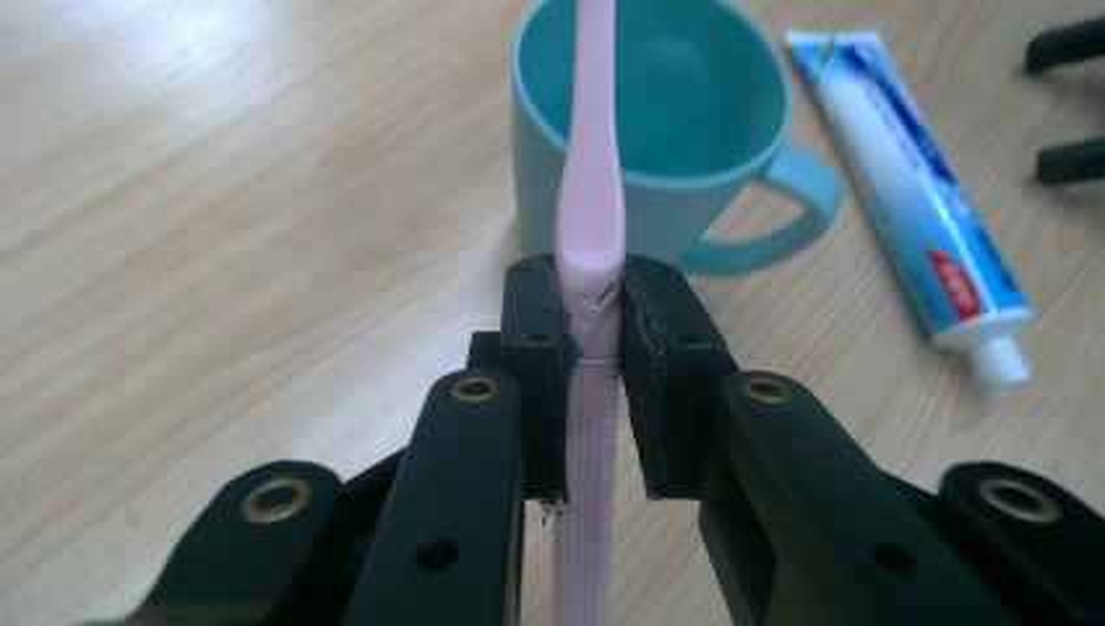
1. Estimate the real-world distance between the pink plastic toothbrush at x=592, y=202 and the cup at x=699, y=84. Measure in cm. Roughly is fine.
Just about 15 cm.
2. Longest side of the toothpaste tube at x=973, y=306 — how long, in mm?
My estimate is 206 mm.
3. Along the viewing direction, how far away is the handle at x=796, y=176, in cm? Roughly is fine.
About 18 cm.
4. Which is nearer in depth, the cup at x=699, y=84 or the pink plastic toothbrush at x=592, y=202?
The pink plastic toothbrush is closer.
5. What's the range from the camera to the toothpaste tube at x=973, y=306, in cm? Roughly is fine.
24 cm from the camera.
